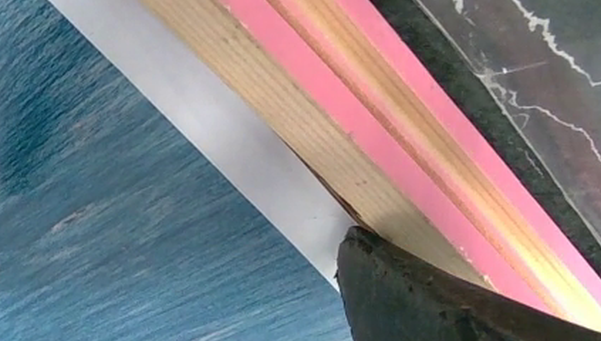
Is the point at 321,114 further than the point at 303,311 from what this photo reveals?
No

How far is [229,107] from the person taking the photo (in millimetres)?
126

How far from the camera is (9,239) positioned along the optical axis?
0.151 metres

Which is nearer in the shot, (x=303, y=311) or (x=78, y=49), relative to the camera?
(x=78, y=49)

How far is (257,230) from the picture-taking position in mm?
152

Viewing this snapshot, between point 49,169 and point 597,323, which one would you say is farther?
point 597,323

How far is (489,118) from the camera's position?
0.138 metres

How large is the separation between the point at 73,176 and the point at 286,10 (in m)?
0.064

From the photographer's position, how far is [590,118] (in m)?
0.139

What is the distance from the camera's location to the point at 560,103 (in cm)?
13.7

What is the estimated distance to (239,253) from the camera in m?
0.157

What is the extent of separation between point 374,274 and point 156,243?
5.6cm

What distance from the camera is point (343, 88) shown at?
12.7cm

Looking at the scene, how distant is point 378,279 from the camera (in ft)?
0.417

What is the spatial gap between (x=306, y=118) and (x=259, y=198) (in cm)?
2.5

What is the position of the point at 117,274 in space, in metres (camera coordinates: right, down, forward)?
(-0.049, 0.028, 0.160)

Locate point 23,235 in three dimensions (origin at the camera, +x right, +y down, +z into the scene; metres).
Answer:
(-0.072, 0.017, 0.151)

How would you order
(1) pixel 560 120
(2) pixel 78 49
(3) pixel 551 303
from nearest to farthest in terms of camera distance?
(2) pixel 78 49
(1) pixel 560 120
(3) pixel 551 303

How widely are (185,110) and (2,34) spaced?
41 millimetres

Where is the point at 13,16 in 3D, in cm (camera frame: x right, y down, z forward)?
(-5.7, -3.1, 11.3)

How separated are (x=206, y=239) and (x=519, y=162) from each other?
7.3 centimetres

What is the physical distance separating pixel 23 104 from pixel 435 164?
3.56 inches

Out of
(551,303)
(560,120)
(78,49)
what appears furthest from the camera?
(551,303)
